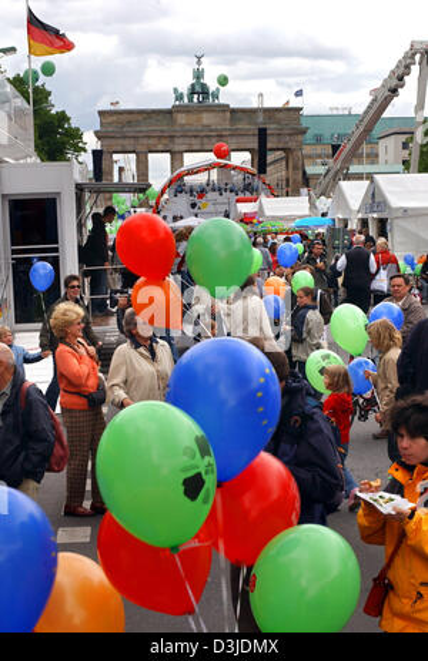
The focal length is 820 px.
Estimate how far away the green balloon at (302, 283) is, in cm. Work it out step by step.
Edge pixels: (296, 271), (296, 294)
Actual span ~ 29.9 cm
Span in the image = 294 - 271 = 23 px
Depth = focal length * actual span / span in the image = 820 * 29.9 / 23 = 1066.0 cm
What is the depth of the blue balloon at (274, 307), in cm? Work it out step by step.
Edge pixels: (274, 294), (274, 320)
Actual span ~ 28.8 cm
Span in the image = 320 - 294 = 26 px
Depth = focal length * actual span / span in the image = 820 * 28.8 / 26 = 908.3 cm
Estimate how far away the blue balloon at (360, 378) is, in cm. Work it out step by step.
Edge pixels: (361, 356), (361, 395)
Actual span ~ 38.2 cm
Span in the image = 395 - 356 = 39 px
Depth = focal length * actual span / span in the image = 820 * 38.2 / 39 = 803.2 cm
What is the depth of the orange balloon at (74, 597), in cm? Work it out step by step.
Edge pixels: (35, 626), (125, 626)
Actual span ~ 28.7 cm
Span in the image = 125 - 35 = 90 px
Depth = focal length * actual span / span in the image = 820 * 28.7 / 90 = 261.5 cm
